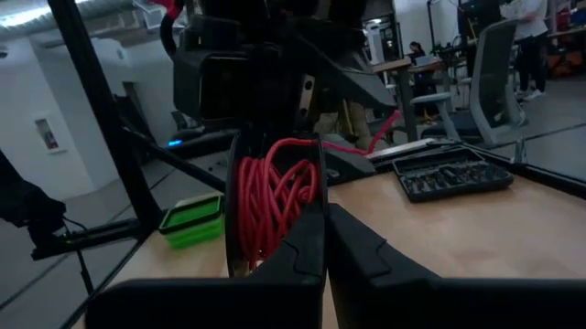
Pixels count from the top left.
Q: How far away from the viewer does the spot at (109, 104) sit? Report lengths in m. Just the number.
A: 0.61
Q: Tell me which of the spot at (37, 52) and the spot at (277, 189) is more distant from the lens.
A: spot at (37, 52)
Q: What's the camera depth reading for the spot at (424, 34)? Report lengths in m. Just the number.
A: 4.60
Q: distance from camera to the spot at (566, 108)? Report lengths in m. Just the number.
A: 3.39
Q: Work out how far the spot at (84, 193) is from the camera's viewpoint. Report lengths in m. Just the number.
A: 4.55
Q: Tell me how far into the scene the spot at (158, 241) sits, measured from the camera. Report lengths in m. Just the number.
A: 0.62
